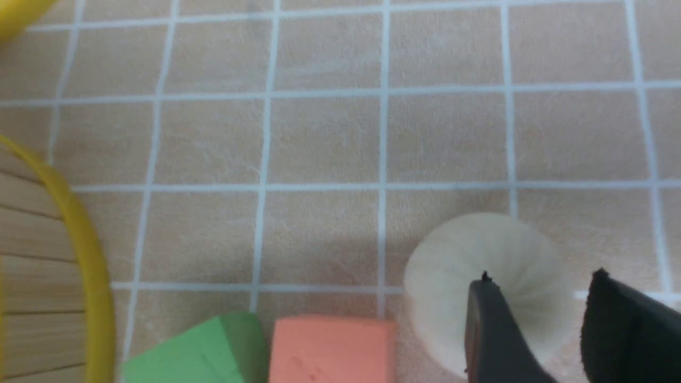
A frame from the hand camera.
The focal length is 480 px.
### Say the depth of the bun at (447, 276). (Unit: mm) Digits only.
177

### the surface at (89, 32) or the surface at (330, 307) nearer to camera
surface at (330, 307)

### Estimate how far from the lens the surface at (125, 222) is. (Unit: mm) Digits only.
205

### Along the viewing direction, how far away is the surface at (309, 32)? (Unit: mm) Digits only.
216

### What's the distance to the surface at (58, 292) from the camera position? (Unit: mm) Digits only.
170

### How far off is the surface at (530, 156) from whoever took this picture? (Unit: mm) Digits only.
188

